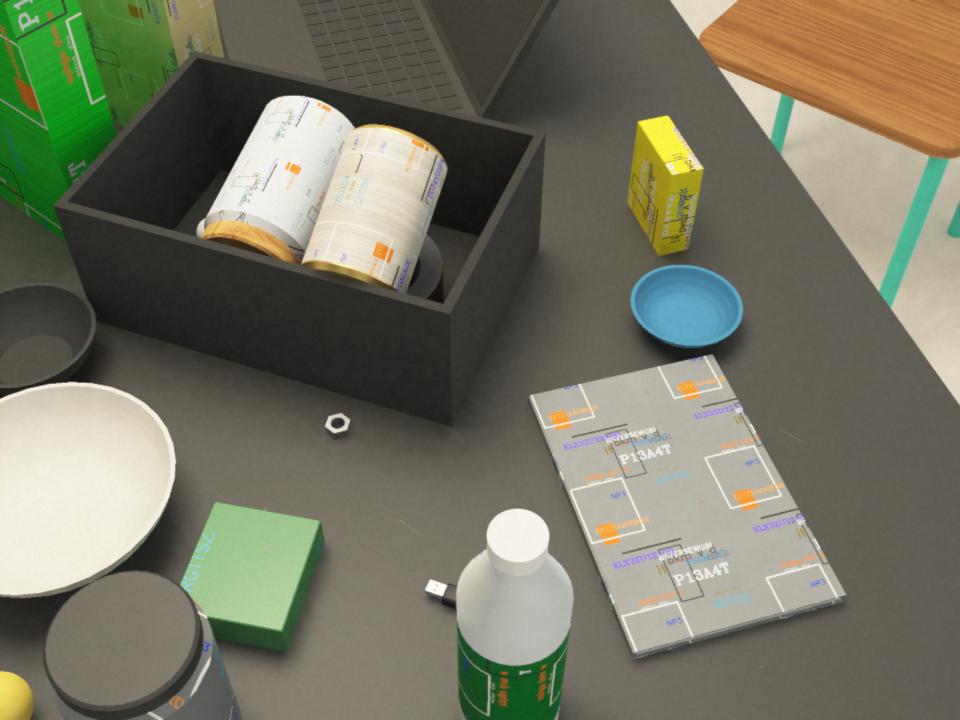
(1) How much farther than the box at (253, 573) is the bowl at (42, 335) from the camera (cm)?
Solution: Roughly 16.3 cm.
(2) Looking at this photo, what's the depth of the surface at (48, 253) (cm)?
Solution: The camera is 96.2 cm from the surface at (48, 253).
(3) Estimate the distance from the camera to the can at (377, 208). Answer in cm.
Solution: Depth: 77.6 cm.
(4) Hey, which is nearer the camera, the surface at (90, 22) or the book at (680, 506)?
Solution: the book at (680, 506)
(5) Given the surface at (532, 378) and the surface at (371, 620), return the one closer to the camera.
Solution: That would be the surface at (371, 620).
(6) Estimate the distance that separates the can at (377, 208) and the book at (680, 506). Answer in cm.
Solution: Around 28.6 cm.
(7) Would you say the surface at (474, 110) is behind the surface at (859, 459), depth-wise, from the camera's view? Answer yes or no.
Solution: yes
(8) Depth to the surface at (408, 602), please. Answer in cm.
Solution: Depth: 75.2 cm.
